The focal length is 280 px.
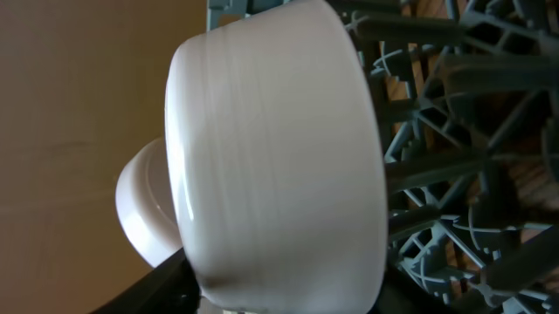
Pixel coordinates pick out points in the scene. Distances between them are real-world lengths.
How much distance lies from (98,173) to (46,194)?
0.10 m

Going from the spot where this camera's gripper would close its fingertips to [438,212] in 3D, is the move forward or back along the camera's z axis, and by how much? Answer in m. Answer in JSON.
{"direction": "forward", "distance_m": 0.088}

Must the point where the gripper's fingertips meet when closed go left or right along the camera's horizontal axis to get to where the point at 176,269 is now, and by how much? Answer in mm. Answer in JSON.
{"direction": "left", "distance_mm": 26}

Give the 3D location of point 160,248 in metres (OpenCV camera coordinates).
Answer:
(-0.072, 0.057, 0.174)

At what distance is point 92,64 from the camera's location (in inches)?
16.05

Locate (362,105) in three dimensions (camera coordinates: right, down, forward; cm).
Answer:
(2.0, -1.2, 6.8)

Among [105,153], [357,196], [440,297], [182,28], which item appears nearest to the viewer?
[357,196]

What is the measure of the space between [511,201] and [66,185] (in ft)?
2.15

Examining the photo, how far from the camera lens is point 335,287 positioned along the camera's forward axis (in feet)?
0.26

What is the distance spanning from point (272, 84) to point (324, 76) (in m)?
0.01

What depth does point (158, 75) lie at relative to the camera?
18.13 inches

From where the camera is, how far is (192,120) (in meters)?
0.07

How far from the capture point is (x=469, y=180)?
17.7 cm

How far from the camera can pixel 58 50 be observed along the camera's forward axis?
1.242ft

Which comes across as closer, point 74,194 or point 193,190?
point 193,190

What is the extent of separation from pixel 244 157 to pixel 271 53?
0.03 m

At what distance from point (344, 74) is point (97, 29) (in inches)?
16.96

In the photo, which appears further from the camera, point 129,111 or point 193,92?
point 129,111

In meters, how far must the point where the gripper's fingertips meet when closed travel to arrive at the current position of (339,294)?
0.02

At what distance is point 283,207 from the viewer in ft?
0.24

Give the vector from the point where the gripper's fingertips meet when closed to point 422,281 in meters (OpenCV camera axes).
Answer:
(0.106, 0.057, 0.110)

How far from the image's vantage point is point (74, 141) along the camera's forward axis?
1.580 ft

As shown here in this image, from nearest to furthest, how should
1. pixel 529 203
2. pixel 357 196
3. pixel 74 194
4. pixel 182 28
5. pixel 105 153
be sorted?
pixel 357 196, pixel 529 203, pixel 182 28, pixel 105 153, pixel 74 194

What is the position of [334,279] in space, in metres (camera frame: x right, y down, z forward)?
(0.016, 0.035, 0.079)

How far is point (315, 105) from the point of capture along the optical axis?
0.231 feet

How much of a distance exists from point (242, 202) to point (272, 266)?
21 mm

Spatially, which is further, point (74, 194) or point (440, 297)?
point (74, 194)
